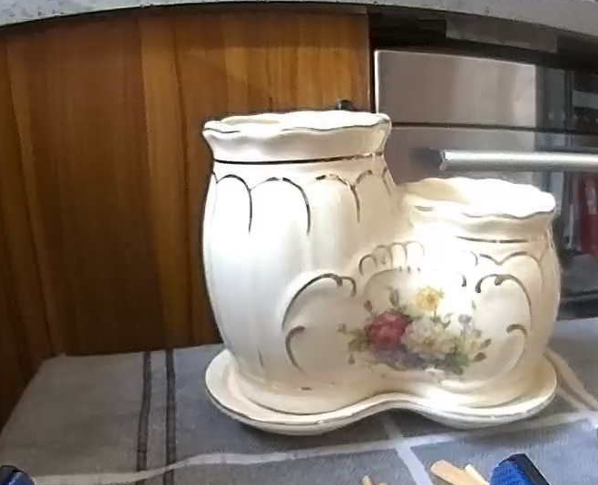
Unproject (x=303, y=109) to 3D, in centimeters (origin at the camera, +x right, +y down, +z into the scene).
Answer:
(0.5, -12.6, 51.7)

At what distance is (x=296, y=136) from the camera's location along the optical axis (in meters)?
0.216

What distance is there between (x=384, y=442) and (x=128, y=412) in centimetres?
13.9

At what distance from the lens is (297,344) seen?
0.771 ft

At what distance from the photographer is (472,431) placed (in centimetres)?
26.7

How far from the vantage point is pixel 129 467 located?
23.9cm

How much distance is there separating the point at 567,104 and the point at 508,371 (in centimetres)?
47.3

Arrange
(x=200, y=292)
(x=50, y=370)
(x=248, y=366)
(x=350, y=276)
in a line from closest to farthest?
(x=350, y=276) → (x=248, y=366) → (x=50, y=370) → (x=200, y=292)

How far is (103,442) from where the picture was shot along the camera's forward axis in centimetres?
25.7

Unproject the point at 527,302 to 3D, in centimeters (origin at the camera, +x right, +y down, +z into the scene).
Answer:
(10.0, 2.4, 22.9)

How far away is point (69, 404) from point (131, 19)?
334 millimetres

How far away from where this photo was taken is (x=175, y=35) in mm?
468

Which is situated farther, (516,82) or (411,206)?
(516,82)

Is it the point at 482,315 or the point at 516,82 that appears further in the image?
the point at 516,82

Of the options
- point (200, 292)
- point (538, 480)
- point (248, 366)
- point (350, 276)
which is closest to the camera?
point (538, 480)

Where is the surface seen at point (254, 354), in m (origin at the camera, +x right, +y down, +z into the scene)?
(-0.020, 0.050, 0.247)

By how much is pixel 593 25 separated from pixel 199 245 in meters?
0.504

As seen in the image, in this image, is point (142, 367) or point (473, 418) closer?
point (473, 418)

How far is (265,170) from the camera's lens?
22.4 centimetres

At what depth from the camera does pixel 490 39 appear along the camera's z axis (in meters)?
0.662

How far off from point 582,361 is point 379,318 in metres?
0.182

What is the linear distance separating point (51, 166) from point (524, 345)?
415mm

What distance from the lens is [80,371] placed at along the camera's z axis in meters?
0.331
